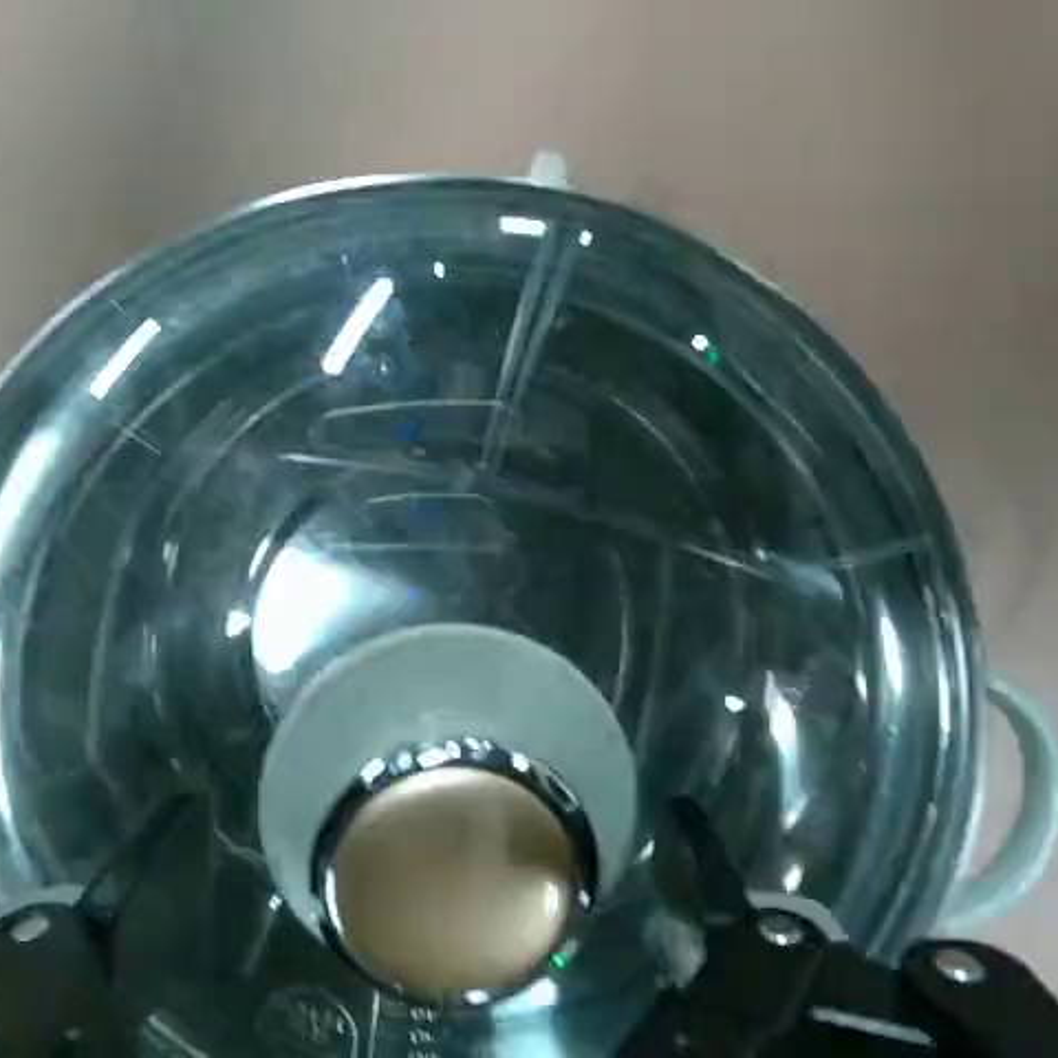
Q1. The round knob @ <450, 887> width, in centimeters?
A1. 3.7 cm

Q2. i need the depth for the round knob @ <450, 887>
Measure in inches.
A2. 4.9 in

